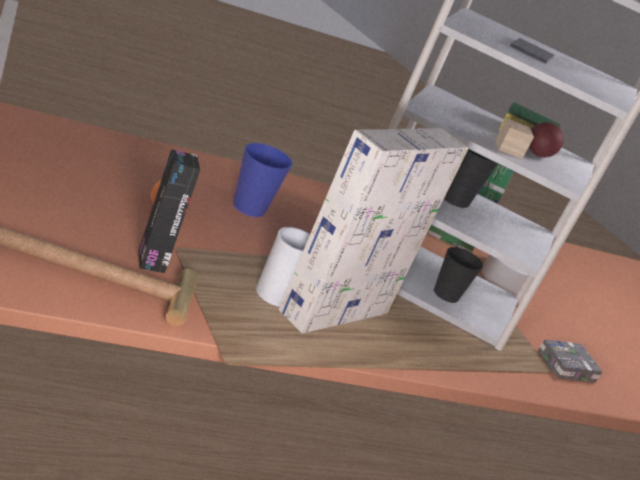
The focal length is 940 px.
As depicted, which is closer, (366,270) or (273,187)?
(366,270)

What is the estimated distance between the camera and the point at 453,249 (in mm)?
1607

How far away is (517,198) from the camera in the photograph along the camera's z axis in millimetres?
4808

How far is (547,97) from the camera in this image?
17.044ft

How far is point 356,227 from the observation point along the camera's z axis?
130.6 cm

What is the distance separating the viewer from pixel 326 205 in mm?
1320

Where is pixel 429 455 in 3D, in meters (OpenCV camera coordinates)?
(0.321, 0.632, 2.761)

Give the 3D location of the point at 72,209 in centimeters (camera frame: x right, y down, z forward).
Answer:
(-38.0, -4.7, 144.5)

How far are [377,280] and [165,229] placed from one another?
33.0 centimetres

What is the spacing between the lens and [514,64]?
138.7 centimetres

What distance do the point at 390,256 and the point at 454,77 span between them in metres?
4.50

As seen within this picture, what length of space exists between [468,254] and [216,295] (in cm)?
47.1

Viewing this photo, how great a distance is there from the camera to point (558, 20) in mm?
5132

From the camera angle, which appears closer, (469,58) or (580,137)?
(580,137)

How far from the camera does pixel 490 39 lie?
143.5cm

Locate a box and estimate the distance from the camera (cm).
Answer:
(570,361), 155.7 cm

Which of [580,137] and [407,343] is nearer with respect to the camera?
[407,343]

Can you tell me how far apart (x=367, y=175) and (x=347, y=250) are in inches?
4.85
